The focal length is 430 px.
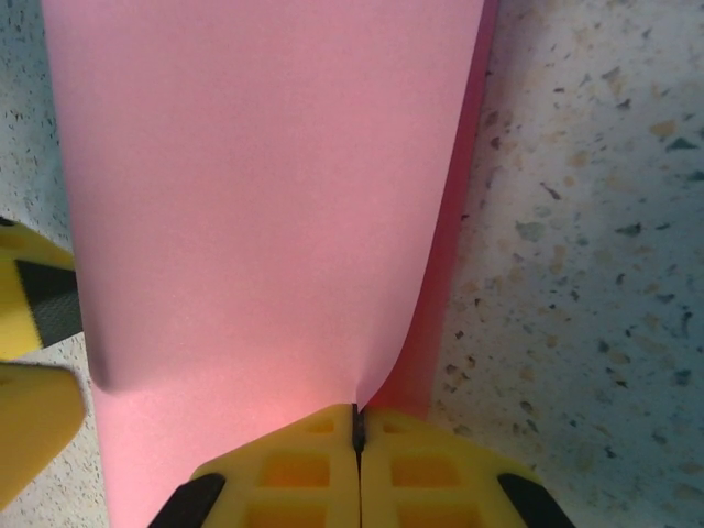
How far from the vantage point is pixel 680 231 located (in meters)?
0.062

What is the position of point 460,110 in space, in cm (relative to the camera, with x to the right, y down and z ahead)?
(1.9, -2.8, 7.5)

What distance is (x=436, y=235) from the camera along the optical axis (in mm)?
83

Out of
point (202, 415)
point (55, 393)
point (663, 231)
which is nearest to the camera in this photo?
point (663, 231)

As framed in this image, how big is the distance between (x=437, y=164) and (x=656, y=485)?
0.066 m

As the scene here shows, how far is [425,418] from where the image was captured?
93mm

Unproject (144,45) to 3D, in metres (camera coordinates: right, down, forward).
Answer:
(-0.046, -0.049, 0.094)

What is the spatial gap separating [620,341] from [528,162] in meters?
0.033

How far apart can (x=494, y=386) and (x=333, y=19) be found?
75mm

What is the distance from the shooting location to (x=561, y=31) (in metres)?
0.065

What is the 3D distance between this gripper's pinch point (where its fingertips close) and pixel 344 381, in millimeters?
10

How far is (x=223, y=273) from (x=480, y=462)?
0.066 m

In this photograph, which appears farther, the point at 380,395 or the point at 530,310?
the point at 380,395

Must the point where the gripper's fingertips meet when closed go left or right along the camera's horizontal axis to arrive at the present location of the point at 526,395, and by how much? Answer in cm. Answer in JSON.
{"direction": "right", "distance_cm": 3.1}

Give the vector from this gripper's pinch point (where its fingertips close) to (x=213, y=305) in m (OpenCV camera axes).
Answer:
(-0.034, -0.026, 0.008)

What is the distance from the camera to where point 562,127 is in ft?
0.221

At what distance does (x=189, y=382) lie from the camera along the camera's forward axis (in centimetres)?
10.9

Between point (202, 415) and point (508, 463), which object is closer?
point (508, 463)

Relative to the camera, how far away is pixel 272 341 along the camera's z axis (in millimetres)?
99

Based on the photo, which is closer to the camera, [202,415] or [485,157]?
[485,157]

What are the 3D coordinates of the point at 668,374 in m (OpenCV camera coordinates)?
(0.049, 0.017, 0.067)

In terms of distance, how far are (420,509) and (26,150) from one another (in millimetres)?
192

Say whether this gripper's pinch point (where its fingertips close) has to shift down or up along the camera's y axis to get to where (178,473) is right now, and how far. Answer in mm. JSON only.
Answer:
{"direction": "down", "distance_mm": 24}

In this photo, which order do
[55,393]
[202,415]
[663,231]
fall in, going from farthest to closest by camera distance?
[202,415] → [55,393] → [663,231]

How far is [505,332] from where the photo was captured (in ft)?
0.260

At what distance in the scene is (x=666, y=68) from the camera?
5.9 centimetres

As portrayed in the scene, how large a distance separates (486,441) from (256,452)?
1.80 inches
